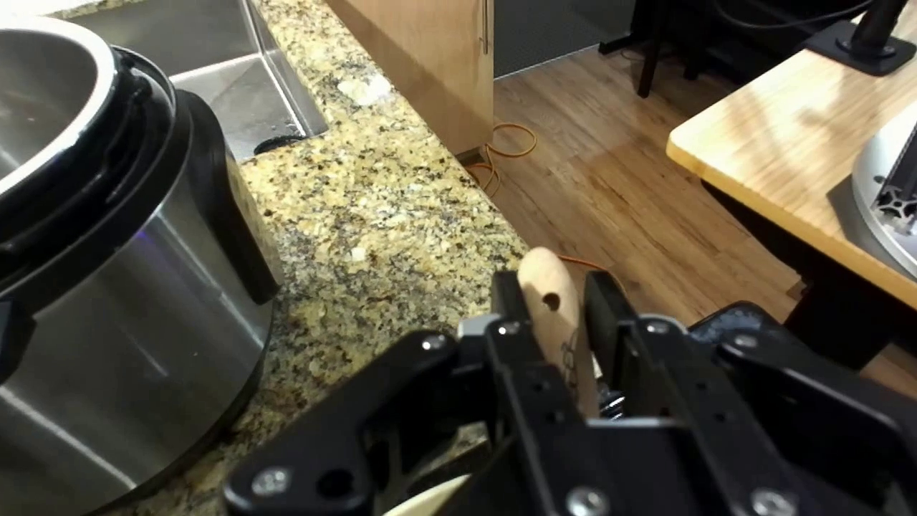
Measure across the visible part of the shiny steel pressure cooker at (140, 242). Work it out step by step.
Physical span: about 23.9 cm
Edge pixels: (140, 56), (140, 486)
Apparent span = 486 - 56 = 430 px
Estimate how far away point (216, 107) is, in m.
0.887
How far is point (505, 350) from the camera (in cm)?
12.0
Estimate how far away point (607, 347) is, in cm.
15.2
